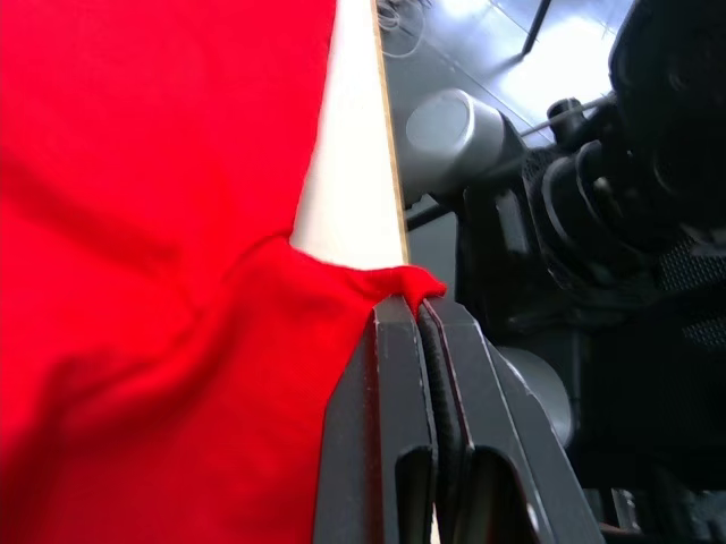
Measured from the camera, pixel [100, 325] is 12.1 cm away.
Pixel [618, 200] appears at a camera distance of 22.9 cm.
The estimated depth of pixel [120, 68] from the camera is 16.1 cm.
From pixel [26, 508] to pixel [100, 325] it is 5.0 cm.
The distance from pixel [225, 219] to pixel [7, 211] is 6.5 cm.
